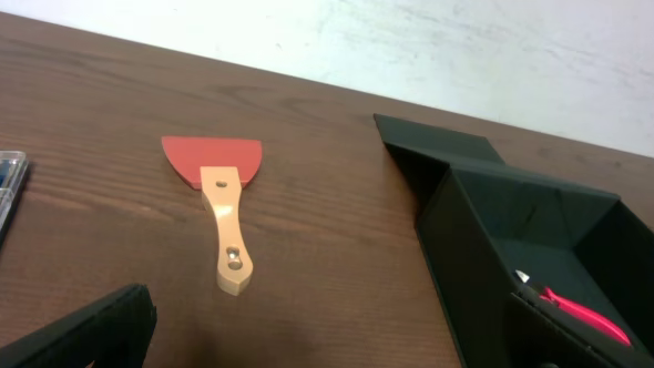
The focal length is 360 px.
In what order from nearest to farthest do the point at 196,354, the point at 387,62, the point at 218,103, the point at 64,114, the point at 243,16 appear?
the point at 196,354 < the point at 64,114 < the point at 218,103 < the point at 243,16 < the point at 387,62

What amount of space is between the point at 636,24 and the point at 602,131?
19.6cm

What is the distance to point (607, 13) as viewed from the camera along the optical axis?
53.7cm

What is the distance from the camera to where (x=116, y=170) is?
324 millimetres

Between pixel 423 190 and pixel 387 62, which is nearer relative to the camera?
pixel 423 190

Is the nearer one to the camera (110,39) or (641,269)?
(641,269)

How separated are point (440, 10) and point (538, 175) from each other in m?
0.300

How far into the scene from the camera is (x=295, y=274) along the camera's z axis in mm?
287

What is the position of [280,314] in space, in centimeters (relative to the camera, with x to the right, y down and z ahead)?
(-3.3, 9.3, 25.7)

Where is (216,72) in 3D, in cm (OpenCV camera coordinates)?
(-15.9, -16.0, 51.7)

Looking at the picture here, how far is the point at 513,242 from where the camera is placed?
1.259ft

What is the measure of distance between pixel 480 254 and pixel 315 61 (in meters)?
0.406

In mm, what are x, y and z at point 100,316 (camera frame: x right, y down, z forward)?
(-47, 28, 75)

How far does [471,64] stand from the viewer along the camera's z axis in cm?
57.6

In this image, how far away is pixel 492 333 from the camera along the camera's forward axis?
9.21 inches

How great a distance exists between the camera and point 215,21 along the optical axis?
0.513 meters

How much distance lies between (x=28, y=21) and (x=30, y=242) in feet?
1.354

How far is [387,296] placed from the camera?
29.2 cm

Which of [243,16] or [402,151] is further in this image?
[243,16]

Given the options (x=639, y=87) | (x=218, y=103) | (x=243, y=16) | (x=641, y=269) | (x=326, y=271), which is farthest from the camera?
(x=639, y=87)

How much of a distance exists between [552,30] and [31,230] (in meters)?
0.688

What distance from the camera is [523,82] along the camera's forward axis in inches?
23.62

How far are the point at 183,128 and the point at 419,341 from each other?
0.318 meters
